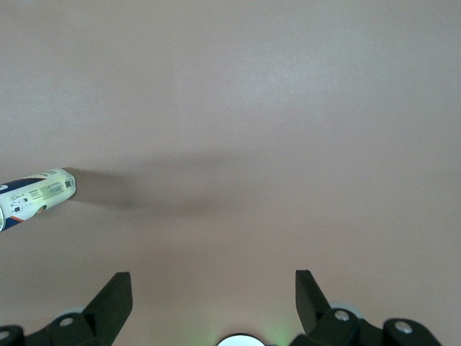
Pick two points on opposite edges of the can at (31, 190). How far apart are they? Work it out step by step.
Physical size ≈ 7.1 cm
Endpoints: (25, 177), (41, 212)
Size in the image = sqrt((41 - 25)^2 + (212 - 177)^2) = 38 px
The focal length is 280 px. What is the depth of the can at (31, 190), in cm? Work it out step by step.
Distance = focal length * physical size / size in the image = 280 * 7.1 / 38 = 52.3 cm
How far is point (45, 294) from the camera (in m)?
0.689
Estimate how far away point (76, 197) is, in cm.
63.2
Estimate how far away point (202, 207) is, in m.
0.629
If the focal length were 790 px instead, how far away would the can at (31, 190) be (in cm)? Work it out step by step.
Distance = focal length * physical size / size in the image = 790 * 7.1 / 38 = 147.6 cm
